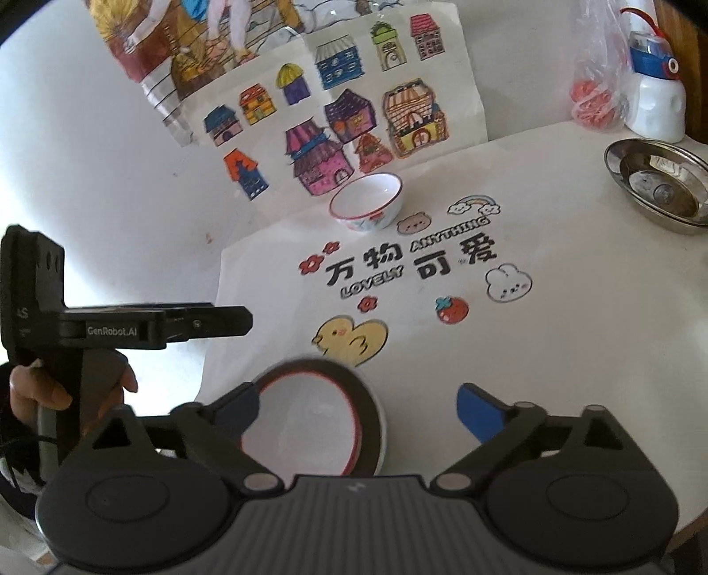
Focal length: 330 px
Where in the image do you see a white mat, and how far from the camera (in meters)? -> x=552, y=332, 0.211 meters
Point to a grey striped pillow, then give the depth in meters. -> grey striped pillow not found
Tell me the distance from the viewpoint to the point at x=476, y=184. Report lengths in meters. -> 0.347
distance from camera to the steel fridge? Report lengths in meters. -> steel fridge not found
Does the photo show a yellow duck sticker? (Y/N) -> Y
